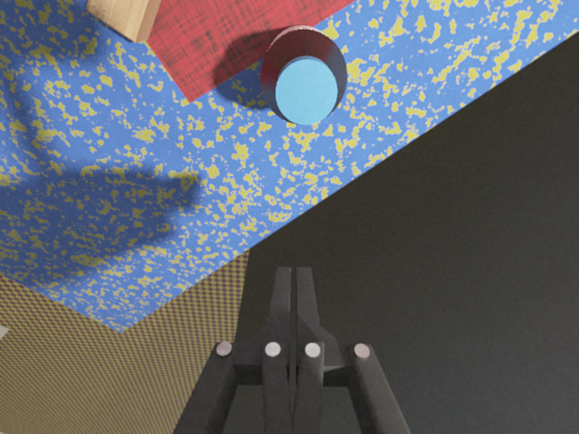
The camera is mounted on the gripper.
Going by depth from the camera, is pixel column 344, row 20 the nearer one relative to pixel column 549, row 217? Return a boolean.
true

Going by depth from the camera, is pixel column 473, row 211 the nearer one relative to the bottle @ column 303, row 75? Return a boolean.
false

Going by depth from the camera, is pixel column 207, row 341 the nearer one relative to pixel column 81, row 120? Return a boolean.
false

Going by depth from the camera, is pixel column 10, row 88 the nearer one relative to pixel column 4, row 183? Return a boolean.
true

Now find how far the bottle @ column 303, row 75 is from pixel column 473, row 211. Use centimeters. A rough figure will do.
42 cm

